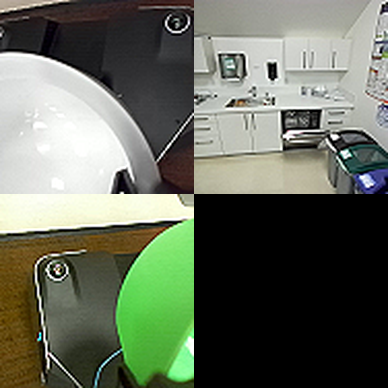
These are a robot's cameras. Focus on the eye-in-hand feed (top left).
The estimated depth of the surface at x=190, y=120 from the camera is 36 cm.
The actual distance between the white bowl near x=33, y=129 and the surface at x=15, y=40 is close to 51 cm.
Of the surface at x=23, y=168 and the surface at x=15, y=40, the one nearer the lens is the surface at x=23, y=168.
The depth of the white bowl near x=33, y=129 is 16 cm.
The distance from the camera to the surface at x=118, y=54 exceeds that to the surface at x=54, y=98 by 30 cm.
